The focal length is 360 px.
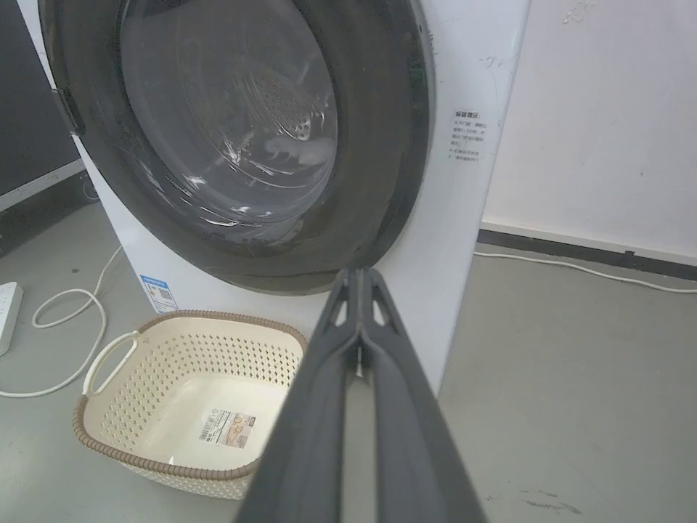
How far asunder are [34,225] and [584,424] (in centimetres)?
162.8

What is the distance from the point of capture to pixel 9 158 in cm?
95.7

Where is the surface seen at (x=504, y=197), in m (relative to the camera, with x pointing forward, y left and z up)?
(0.899, -0.397, 0.164)

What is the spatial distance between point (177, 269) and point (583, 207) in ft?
2.982

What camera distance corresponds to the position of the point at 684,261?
32.22 inches

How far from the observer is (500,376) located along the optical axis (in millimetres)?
672

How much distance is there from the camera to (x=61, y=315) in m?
0.830

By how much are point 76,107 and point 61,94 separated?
2.1 cm

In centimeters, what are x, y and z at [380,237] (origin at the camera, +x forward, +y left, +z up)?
(37.4, -3.4, 2.5)

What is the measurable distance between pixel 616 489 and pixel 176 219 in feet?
2.503

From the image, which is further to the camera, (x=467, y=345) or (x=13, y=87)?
(x=13, y=87)

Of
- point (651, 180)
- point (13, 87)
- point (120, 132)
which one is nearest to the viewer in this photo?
point (120, 132)

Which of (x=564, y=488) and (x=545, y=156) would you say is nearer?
(x=564, y=488)

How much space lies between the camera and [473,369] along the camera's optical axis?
2.252 feet

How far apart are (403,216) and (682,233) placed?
849 millimetres

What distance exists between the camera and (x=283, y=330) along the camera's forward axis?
0.576 meters

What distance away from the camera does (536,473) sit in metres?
0.535

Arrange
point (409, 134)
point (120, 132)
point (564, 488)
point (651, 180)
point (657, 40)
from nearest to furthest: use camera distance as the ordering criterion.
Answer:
1. point (409, 134)
2. point (120, 132)
3. point (564, 488)
4. point (657, 40)
5. point (651, 180)

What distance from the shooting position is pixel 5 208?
3.192ft

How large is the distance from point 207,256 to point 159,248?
0.521 ft

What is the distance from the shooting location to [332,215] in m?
0.395

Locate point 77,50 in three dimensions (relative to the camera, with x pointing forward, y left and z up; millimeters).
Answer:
(415, 328, 255)

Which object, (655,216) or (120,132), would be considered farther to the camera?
(655,216)
